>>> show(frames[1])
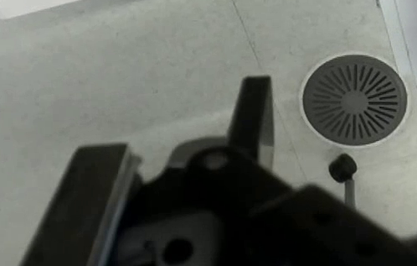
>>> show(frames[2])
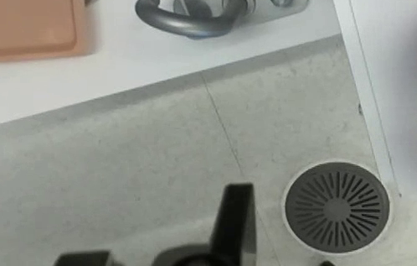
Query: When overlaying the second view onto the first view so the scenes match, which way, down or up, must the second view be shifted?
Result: up
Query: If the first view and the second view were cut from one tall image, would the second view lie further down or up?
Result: up
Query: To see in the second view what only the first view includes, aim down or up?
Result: down
